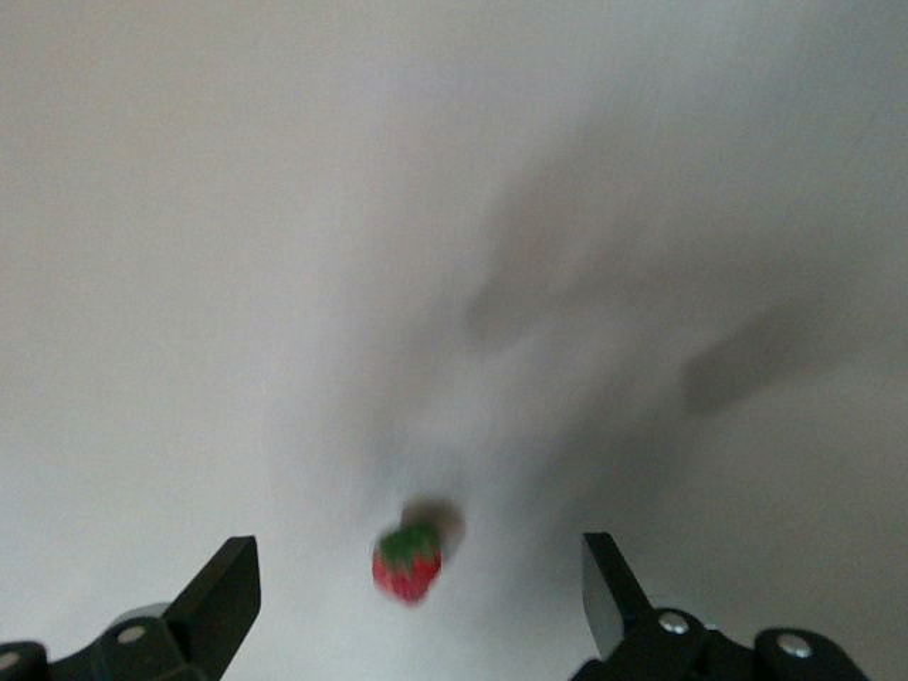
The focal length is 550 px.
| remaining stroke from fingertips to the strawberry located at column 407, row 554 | 73 mm |
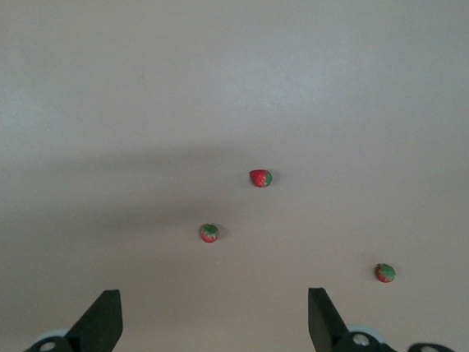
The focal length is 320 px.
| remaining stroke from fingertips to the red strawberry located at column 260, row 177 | 397 mm |
